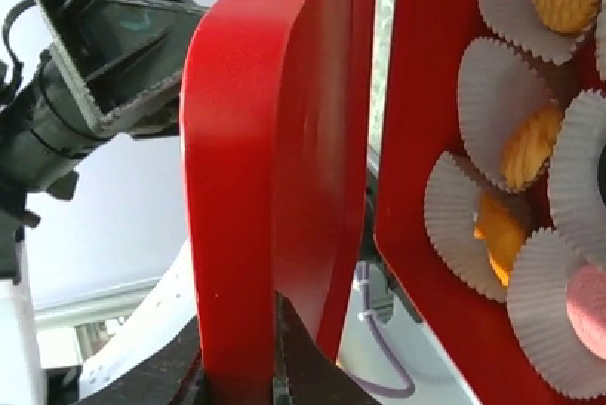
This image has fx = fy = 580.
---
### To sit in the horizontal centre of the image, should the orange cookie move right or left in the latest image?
left

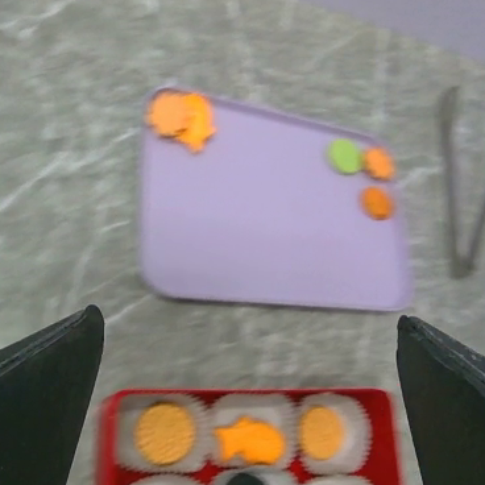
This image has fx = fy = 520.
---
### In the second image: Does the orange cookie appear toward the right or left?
left

